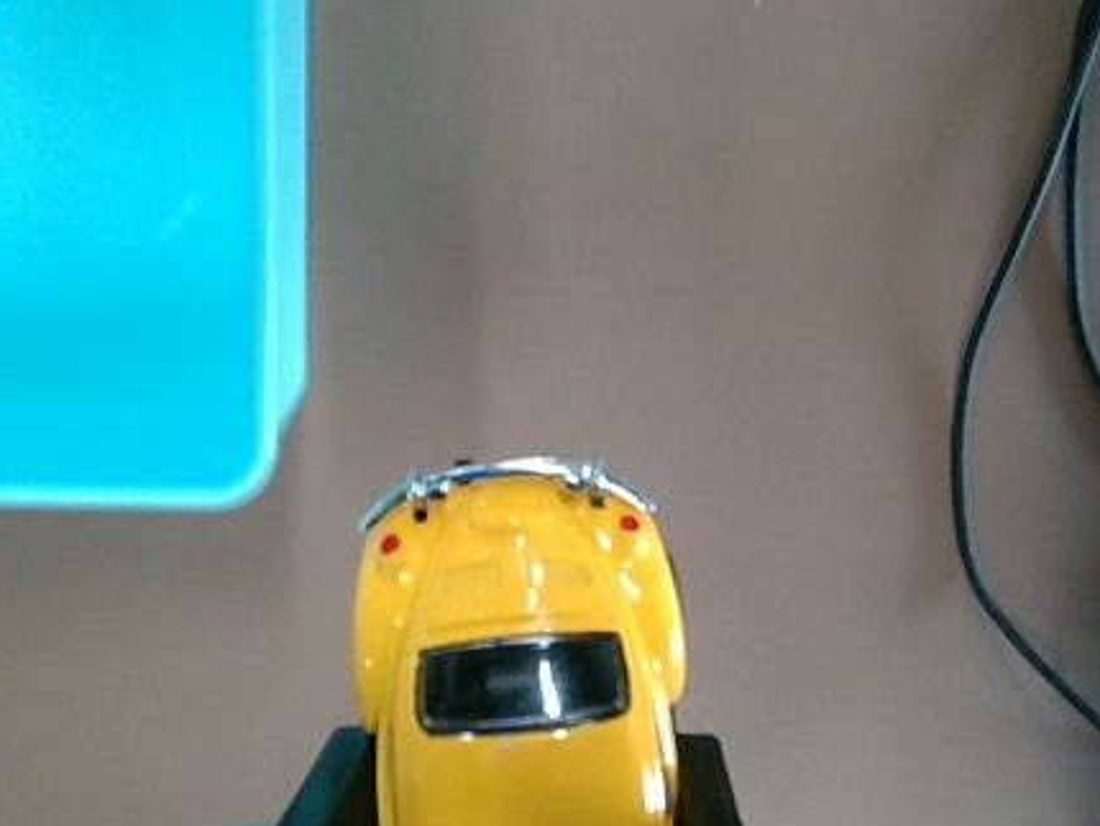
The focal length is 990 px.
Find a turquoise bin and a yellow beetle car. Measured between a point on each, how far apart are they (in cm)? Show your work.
Turquoise bin: at (42, 8), depth ≈ 29.7 cm
Yellow beetle car: at (520, 661), depth ≈ 12.3 cm
Difference across the image ≈ 22.3 cm
Depth difference = 29.7 - 12.3 = 17.4 cm
Straight-line distance = √(difference across the image² + depth difference²) = √(22.3² + 17.4²) = 28.3 cm
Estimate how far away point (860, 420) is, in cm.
34.9
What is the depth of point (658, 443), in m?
0.342
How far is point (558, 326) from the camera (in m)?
0.331
